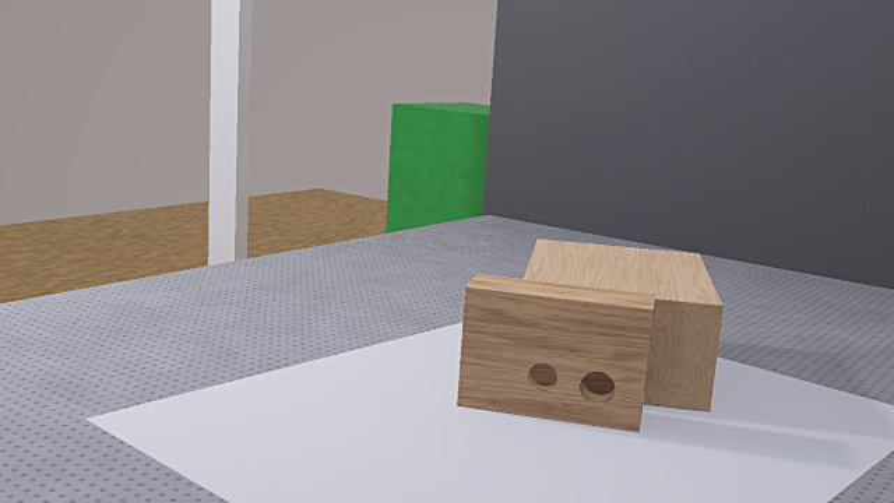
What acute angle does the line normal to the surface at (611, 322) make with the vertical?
90°
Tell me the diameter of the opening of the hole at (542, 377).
1.0 inches
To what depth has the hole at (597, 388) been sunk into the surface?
1.0 inches
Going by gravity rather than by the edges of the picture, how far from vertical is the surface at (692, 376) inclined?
0°
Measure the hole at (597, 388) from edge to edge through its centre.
1.1 inches
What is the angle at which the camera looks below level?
12°
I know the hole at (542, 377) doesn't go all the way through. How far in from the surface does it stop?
0.5 inches
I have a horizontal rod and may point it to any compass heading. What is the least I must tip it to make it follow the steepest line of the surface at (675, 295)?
2°
